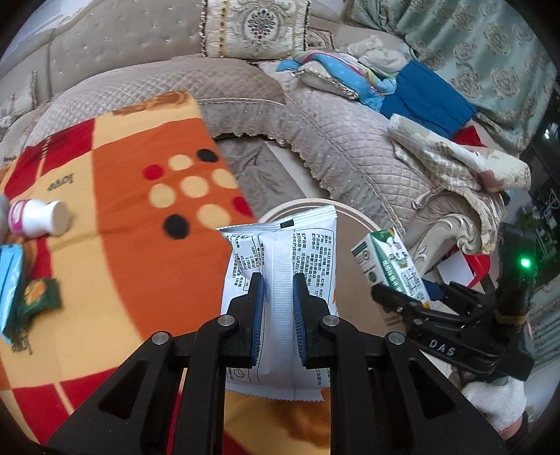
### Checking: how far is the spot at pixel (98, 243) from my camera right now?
Maybe 17.0 centimeters.

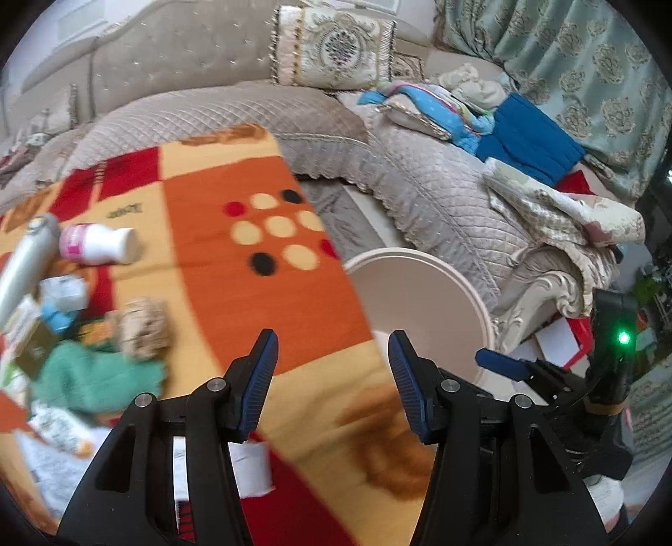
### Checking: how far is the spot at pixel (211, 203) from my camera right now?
Maybe 30.0 centimeters.

